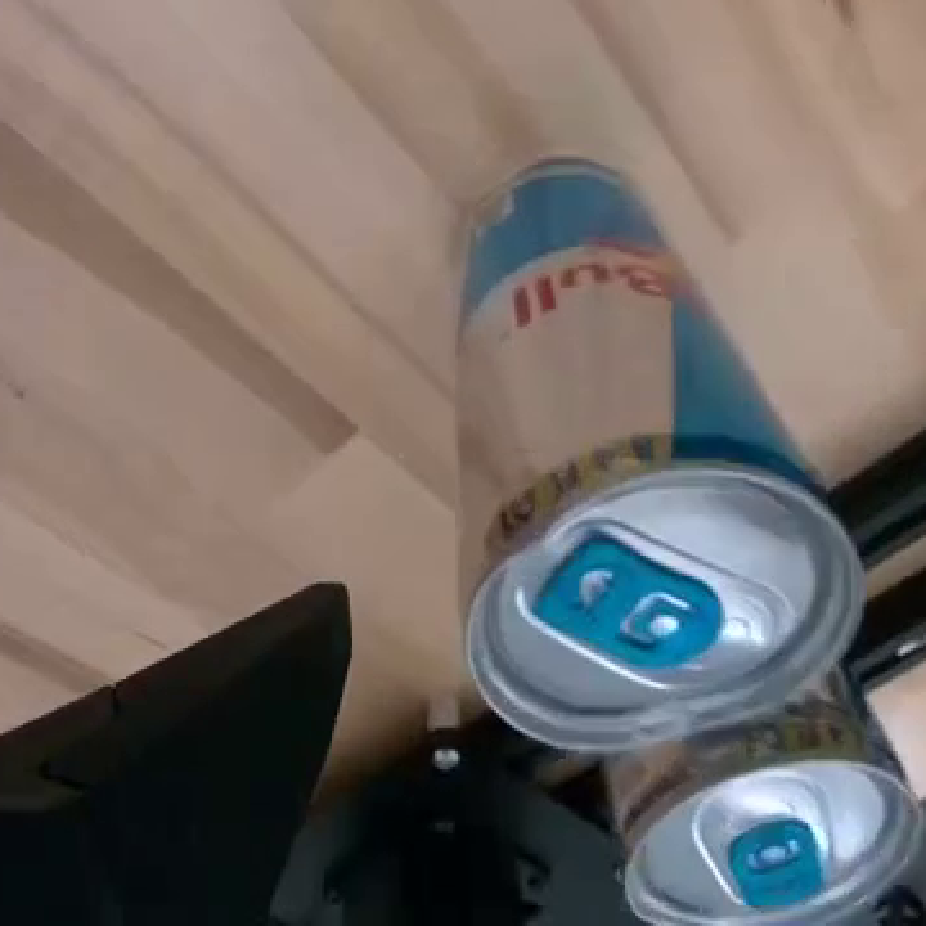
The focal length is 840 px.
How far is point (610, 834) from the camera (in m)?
0.323
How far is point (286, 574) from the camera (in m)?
0.265
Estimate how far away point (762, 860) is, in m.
0.141
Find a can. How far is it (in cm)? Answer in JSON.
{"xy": [765, 808], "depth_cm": 13.5}
